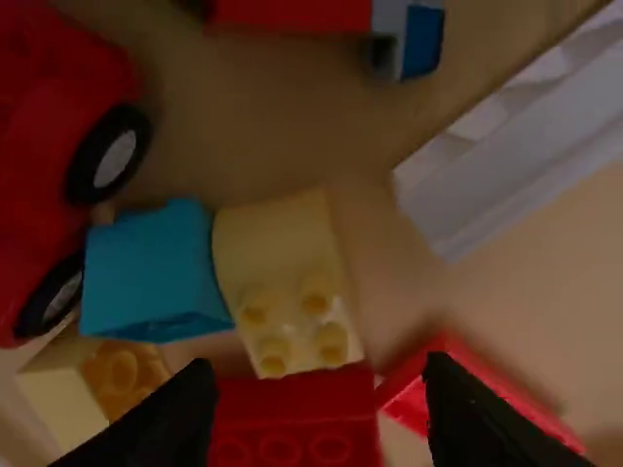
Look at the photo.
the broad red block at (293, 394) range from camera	12.1 cm
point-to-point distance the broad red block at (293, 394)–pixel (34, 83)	10.6 cm
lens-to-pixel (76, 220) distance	9.9 cm
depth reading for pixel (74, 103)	7.9 cm
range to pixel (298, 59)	9.6 cm
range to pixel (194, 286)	9.3 cm
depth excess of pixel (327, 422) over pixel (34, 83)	3.5 cm
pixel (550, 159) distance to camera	6.3 cm
